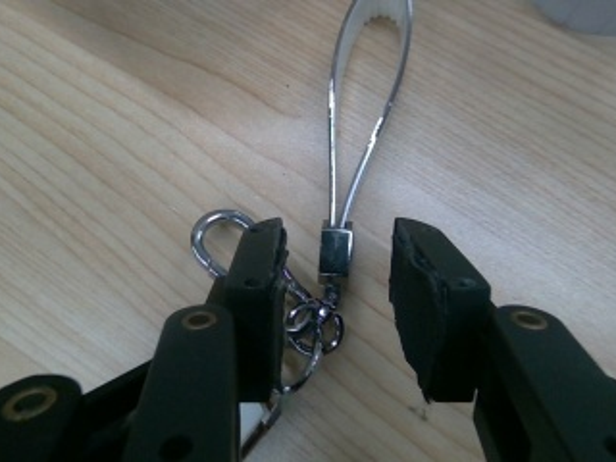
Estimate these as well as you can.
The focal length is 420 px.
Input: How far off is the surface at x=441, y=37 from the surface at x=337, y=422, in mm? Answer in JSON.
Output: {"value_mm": 125}
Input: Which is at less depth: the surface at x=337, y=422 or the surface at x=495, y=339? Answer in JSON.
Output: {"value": "surface at x=495, y=339"}
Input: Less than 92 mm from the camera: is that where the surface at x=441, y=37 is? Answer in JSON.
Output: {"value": false}
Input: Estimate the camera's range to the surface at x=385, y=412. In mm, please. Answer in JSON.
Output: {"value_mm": 124}
